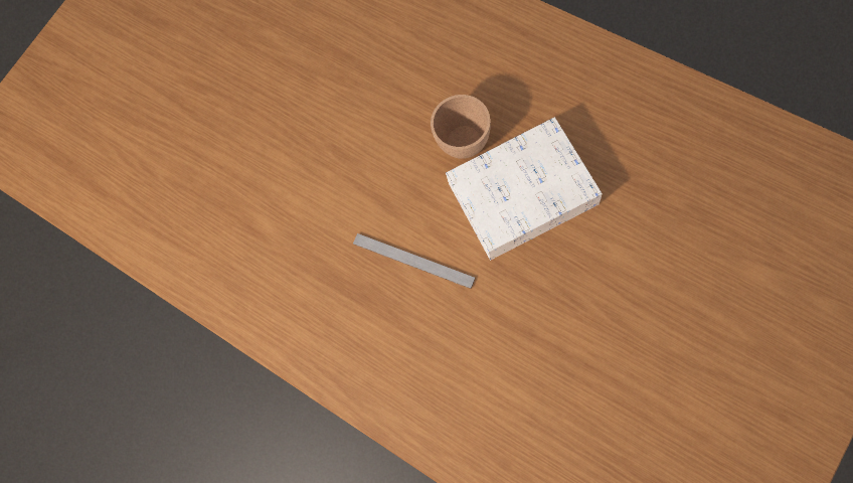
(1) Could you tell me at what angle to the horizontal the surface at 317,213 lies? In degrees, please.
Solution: about 0 degrees
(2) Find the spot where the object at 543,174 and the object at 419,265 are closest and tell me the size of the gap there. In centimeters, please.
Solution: about 3.6cm
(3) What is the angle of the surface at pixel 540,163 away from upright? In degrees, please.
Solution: about 90 degrees
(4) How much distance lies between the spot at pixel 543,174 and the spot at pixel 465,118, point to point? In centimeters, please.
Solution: about 16.9cm
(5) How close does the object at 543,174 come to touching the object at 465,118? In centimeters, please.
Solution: about 1.0cm
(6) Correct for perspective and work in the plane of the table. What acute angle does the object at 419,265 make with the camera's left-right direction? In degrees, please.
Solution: about 23 degrees
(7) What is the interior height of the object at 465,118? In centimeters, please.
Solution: about 7.0cm
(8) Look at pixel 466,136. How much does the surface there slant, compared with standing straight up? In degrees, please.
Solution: about 90 degrees
